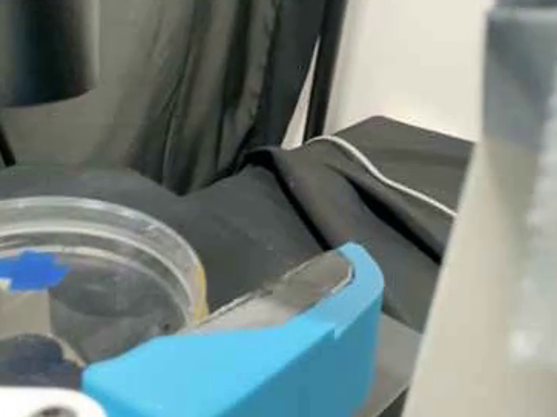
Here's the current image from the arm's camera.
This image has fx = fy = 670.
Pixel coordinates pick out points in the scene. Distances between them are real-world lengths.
Operator: how far apart the spot at (49, 89) and the spot at (48, 114)
Robot: 72 centimetres.
Operator: how far apart the spot at (290, 49) and the spot at (390, 246)
Robot: 45 centimetres.
Operator: how far apart the spot at (355, 37) and the spot at (25, 57)
Robot: 79 centimetres.
Operator: Depth ordering question: the spot at (49, 89) in front of the spot at (48, 114) relative to the camera?
Robot: Yes.
Operator: Which is at a greater distance from the camera, the spot at (25, 57) or the spot at (112, 105)?
Robot: The spot at (112, 105).
Operator: I need to know which of the spot at (390, 246) and the spot at (290, 49) is farther from the camera.
Robot: The spot at (290, 49).
